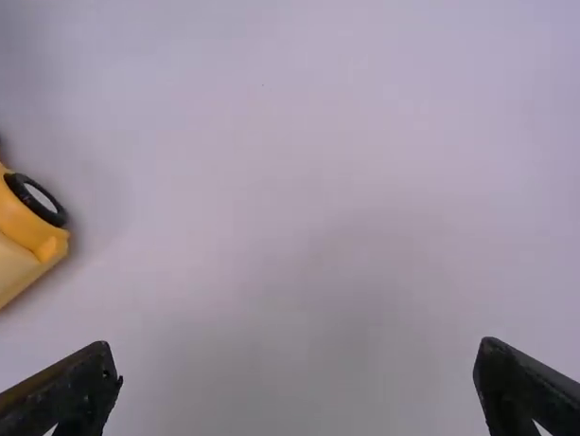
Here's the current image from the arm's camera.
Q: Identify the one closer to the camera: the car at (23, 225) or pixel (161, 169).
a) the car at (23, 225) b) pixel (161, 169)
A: a
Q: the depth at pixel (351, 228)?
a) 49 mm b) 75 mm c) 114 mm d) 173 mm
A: d
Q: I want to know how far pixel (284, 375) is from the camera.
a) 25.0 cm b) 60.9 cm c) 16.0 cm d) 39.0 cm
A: c
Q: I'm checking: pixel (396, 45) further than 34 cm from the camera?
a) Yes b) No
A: b
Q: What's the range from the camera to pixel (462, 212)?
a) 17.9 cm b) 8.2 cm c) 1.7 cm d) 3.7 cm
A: a
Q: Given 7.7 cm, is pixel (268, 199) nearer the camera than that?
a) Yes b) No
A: b
